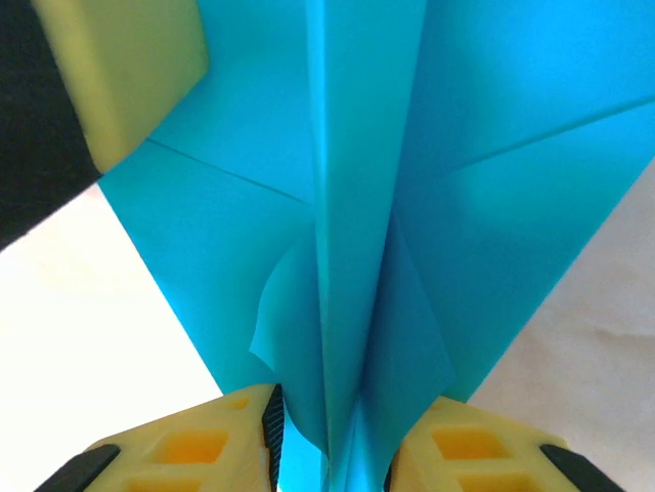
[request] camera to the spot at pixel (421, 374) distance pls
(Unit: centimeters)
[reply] 6.9
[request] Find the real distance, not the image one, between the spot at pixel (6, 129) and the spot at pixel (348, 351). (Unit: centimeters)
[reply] 6.1
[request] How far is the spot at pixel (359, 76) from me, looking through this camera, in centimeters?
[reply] 6.3
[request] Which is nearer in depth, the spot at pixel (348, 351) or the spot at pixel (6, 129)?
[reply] spot at pixel (6, 129)
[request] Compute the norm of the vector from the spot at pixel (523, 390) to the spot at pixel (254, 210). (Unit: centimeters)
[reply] 7.4
